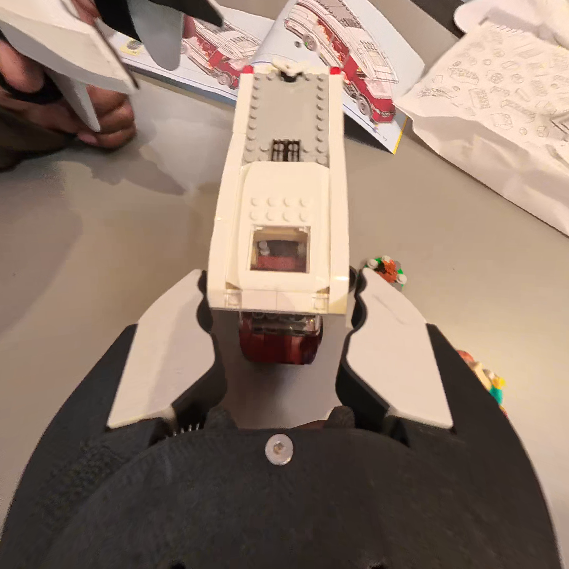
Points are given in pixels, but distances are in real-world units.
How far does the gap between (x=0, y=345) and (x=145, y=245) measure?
12.8cm

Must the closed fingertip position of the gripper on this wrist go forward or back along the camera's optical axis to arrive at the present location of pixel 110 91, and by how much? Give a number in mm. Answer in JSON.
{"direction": "forward", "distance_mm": 32}

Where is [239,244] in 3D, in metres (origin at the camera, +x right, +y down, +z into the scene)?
(-0.022, -0.019, 0.115)

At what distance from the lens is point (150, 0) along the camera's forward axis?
146mm

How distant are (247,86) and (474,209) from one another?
204mm

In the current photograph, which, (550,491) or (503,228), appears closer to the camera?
(550,491)

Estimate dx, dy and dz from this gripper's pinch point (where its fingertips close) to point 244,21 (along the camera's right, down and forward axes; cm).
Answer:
(-4.5, -29.2, 12.8)

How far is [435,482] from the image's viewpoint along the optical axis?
4.5cm

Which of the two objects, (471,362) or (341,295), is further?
(471,362)

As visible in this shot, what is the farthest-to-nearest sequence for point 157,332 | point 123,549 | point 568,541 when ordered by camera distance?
point 568,541 > point 157,332 > point 123,549

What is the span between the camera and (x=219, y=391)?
0.076 meters

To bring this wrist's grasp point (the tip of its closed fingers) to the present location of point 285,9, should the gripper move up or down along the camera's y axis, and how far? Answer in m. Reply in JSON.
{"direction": "up", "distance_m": 0.247}

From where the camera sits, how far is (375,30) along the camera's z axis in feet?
0.745

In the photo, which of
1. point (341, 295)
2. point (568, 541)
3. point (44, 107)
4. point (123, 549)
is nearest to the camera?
point (123, 549)

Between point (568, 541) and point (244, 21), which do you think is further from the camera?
point (244, 21)

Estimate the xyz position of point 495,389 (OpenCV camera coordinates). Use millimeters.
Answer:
(130, 64, 147)

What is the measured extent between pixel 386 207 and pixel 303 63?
0.121 meters

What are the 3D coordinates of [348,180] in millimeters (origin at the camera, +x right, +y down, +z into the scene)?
(58, -95, 218)

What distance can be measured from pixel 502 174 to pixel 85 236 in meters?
0.356

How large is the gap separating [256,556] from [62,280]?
0.243 m

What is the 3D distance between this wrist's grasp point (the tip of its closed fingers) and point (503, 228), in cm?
19.6

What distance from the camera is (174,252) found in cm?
20.1

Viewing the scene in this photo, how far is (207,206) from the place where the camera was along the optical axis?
21.3 cm

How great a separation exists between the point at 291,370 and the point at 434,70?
1.036ft

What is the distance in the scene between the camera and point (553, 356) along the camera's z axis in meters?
0.170

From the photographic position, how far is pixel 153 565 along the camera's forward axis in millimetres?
37

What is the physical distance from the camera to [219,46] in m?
0.262
